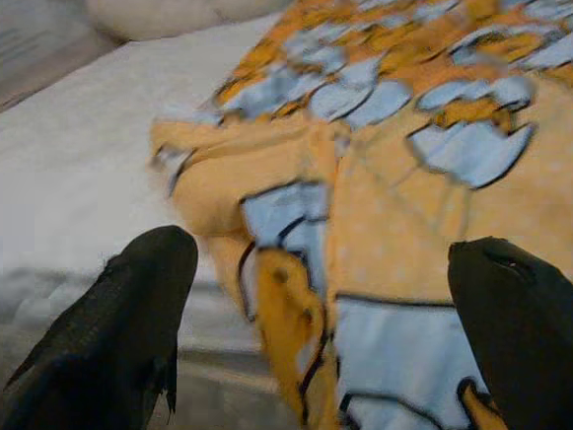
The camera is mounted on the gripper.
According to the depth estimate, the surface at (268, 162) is 0.431 meters from the camera.
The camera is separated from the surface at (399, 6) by 0.962 meters.
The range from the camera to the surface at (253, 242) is 0.362 meters.
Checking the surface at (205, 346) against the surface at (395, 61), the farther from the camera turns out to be the surface at (395, 61).
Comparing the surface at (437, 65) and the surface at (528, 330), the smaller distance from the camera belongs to the surface at (528, 330).
